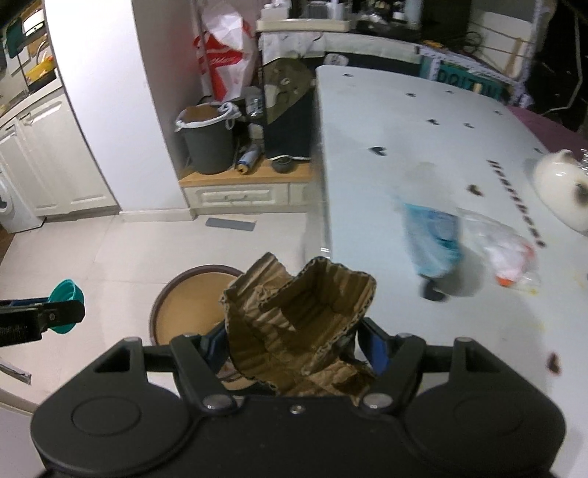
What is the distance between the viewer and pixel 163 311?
51.8 cm

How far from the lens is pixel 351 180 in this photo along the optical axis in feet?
1.188

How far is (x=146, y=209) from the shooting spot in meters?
1.270

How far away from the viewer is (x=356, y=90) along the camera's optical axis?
576 mm

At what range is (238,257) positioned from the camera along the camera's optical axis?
1.189 meters

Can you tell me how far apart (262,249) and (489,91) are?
3.945 ft

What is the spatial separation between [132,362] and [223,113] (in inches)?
45.51

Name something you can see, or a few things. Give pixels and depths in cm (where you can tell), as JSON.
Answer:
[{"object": "blue plastic bag", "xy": [432, 239], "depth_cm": 23.3}, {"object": "white table", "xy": [386, 121], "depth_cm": 47.9}, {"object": "white cat-shaped pot", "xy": [562, 188]}, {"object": "clear bag", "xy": [504, 254]}]

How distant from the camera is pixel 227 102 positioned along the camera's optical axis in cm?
103.7

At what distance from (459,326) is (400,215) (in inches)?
6.11

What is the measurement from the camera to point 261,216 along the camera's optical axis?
1.326 meters

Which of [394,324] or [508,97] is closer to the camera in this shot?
[394,324]

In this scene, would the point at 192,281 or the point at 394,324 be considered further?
the point at 192,281

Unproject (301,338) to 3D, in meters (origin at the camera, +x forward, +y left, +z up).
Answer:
(0.128, 0.000, -0.040)

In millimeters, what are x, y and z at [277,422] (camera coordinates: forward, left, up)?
(50, 5, -35)

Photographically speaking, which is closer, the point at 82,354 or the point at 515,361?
the point at 515,361

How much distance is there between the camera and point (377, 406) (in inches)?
2.07

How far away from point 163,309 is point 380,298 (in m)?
0.454
